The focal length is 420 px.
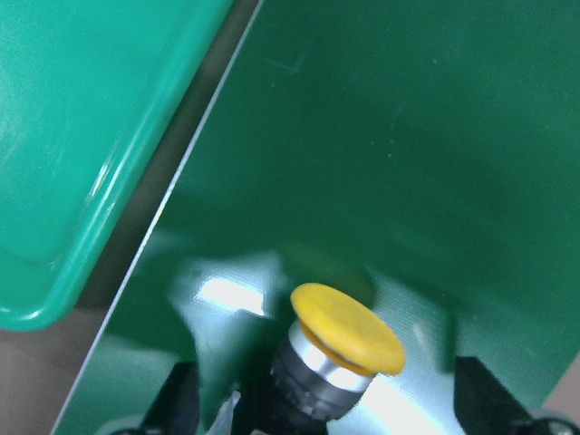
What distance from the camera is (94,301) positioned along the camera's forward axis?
0.211m

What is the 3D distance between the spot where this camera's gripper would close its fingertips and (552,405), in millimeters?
160

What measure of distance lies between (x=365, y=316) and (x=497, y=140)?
0.068m

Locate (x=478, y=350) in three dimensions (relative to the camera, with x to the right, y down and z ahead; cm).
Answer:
(6.4, 4.6, 14.5)

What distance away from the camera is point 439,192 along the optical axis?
13.4cm

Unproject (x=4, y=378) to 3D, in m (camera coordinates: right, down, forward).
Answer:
(-0.150, 0.084, 0.217)

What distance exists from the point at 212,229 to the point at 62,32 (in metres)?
0.119

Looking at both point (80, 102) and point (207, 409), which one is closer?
point (207, 409)

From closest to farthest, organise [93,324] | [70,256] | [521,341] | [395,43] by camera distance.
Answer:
1. [395,43]
2. [521,341]
3. [70,256]
4. [93,324]

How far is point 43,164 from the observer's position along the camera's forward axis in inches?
7.53

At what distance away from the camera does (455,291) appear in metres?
0.141

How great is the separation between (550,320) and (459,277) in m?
0.036

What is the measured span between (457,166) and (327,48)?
0.177 feet

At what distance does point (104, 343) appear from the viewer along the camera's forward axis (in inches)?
5.54

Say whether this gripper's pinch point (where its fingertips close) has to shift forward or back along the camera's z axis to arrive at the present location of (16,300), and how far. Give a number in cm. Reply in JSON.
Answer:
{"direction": "forward", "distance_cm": 2.7}

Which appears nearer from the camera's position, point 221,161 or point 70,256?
point 221,161

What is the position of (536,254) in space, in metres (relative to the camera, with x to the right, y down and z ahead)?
(0.080, 0.012, 0.138)

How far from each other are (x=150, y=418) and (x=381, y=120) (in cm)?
10.7

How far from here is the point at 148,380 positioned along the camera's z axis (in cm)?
14.4

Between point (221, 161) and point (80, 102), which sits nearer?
point (221, 161)

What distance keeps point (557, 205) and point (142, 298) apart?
0.451 feet

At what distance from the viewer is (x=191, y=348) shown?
0.142 metres

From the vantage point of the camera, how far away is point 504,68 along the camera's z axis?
126 millimetres

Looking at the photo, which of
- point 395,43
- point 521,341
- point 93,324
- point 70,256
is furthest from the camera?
point 93,324

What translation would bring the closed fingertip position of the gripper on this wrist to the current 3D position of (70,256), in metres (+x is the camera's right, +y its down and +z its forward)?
(-0.106, -0.041, 0.020)

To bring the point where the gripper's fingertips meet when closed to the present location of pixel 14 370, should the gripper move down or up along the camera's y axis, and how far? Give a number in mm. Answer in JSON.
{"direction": "down", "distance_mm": 21}

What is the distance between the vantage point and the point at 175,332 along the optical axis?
0.462 ft
